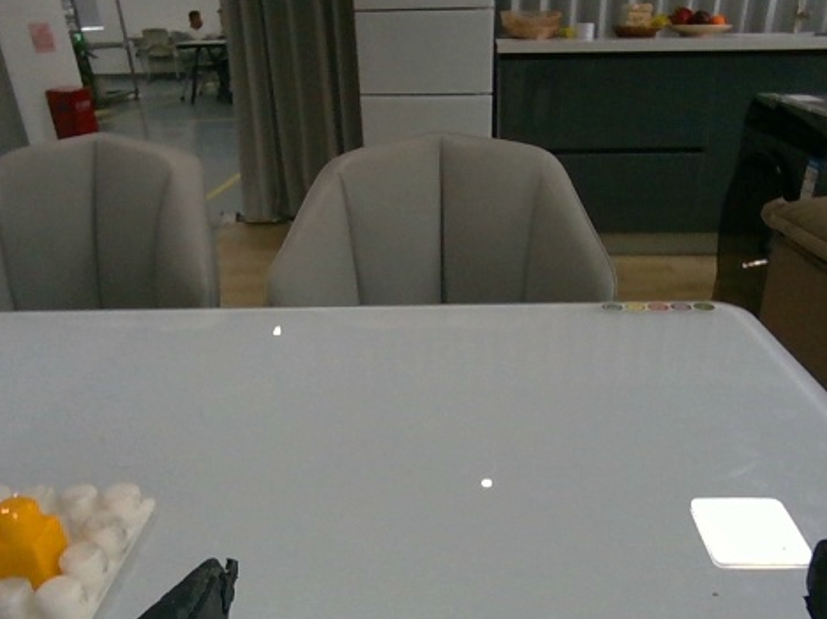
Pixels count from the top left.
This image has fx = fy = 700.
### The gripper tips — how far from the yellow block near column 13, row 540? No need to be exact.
About 42 centimeters from the yellow block near column 13, row 540.

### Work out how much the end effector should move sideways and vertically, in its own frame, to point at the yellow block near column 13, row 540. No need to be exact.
Move 27 centimeters left and 22 centimeters down.

